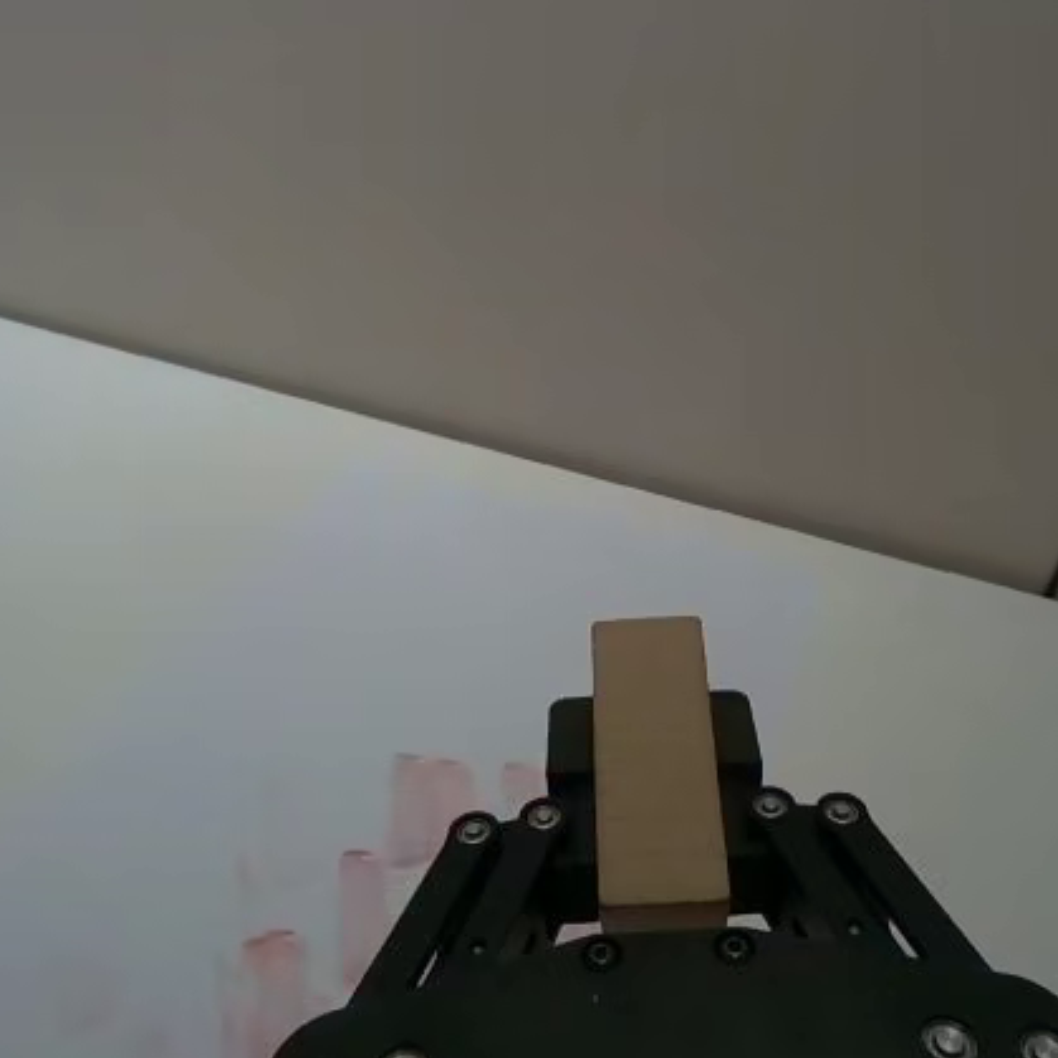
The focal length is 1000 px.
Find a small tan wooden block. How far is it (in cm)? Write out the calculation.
Pixel: (662, 847)
Endpoints: (596, 776), (714, 771)
Size in the image = √((714 - 596)² + (776 - 771)²) = 118 px
Actual size ≈ 1.8 cm
Depth = focal length × actual size / size in the image = 1000 × 1.8 / 118 = 15.3 cm
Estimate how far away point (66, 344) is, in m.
0.504
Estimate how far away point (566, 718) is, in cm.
16.2
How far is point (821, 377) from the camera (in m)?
0.405
